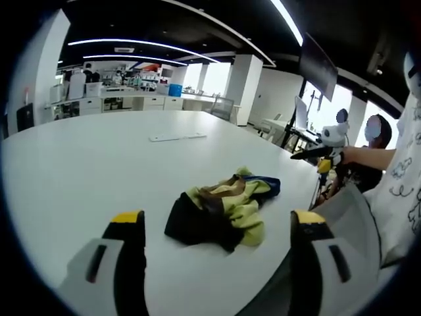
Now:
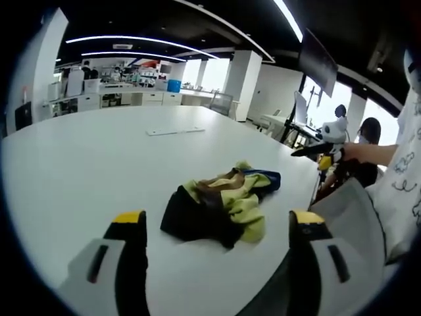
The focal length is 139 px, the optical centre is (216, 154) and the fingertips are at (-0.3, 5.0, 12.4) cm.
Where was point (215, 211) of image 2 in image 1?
[216, 217]
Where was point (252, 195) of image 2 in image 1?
[253, 201]
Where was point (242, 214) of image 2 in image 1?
[242, 219]
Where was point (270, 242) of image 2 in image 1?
[268, 246]
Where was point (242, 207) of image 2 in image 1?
[242, 213]
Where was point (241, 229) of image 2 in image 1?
[241, 233]
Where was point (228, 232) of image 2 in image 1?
[229, 236]
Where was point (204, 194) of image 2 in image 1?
[206, 201]
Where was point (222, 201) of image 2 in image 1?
[223, 207]
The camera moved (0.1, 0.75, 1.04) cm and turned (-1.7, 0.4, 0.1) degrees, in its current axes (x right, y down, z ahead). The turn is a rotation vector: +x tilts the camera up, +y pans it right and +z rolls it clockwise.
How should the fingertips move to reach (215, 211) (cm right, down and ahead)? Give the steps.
Match in image 1: (216, 217)
Lens distortion: small
Corrected for the turn = (216, 217) rotated by (1.7, -0.4, -0.1) degrees = (215, 212)
Disparity in y = 212 - 211 = 1 px, too small to triangulate
Depth ~ 21.2 cm
Right of the camera ~ -0.2 cm
Down from the camera ~ 9.3 cm
Offset = (right, down, depth) - fingertips = (-0.2, 9.3, 21.2) - (-0.3, 5.0, 12.4) = (0.1, 4.3, 8.8) cm
Is that point where the fingertips would close? no
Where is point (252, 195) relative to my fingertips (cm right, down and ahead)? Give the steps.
Match in image 1: (253, 201)
Lens distortion: small
Corrected for the turn = (253, 201) rotated by (1.7, -0.4, -0.1) degrees = (252, 196)
Disparity in y = 196 - 195 = 1 px, too small to triangulate
Depth ~ 30.5 cm
Right of the camera ~ 8.5 cm
Down from the camera ~ 9.7 cm
Offset = (right, down, depth) - fingertips = (8.5, 9.7, 30.5) - (-0.3, 5.0, 12.4) = (8.8, 4.7, 18.1) cm
Is that point where the fingertips would close? no
